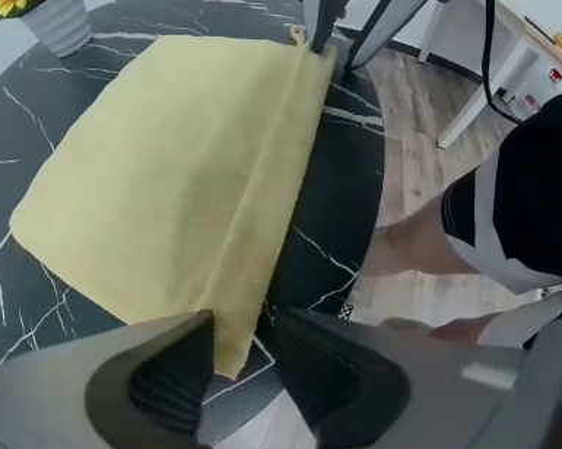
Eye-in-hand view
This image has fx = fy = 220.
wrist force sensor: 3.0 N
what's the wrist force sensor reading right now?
3.0 N
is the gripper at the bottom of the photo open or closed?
it's open, with a gap between its two fingers.
Tell me the distance between the camera and the spot at (184, 327). Report lengths in inches.
3.1
Any idea how far the spot at (272, 171) is from the spot at (226, 137) (inches)?
1.6
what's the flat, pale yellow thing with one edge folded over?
it's a piece of cloth, like a towel.
Is the spot at (410, 274) or is the spot at (365, 94) the farther one from the camera?
spot at (410, 274)
Tell me the distance from the viewpoint to the spot at (272, 171). Report lengths in inches.
5.2
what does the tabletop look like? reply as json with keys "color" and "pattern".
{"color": "black", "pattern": "white marble-like veins"}
